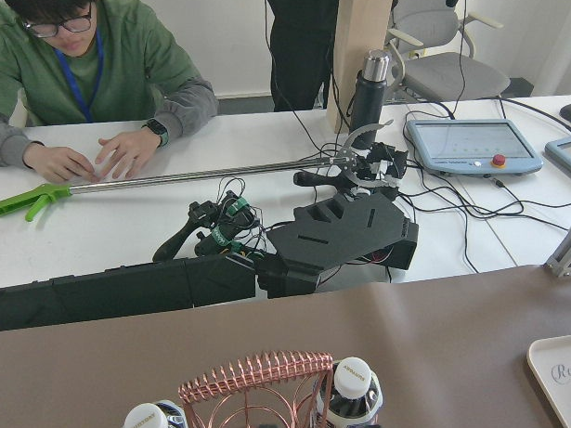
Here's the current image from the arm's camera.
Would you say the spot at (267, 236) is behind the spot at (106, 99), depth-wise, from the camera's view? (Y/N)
N
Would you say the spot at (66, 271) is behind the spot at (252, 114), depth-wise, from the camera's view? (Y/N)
N
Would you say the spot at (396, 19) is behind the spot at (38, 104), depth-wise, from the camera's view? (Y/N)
Y
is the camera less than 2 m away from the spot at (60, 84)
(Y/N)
Y
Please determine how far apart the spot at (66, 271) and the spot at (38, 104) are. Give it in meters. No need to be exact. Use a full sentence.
The segment joining the spot at (66, 271) and the spot at (38, 104) has a length of 0.61 m.
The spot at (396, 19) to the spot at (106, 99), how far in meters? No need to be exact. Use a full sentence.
As the crow flies, the spot at (396, 19) to the spot at (106, 99) is 1.52 m.
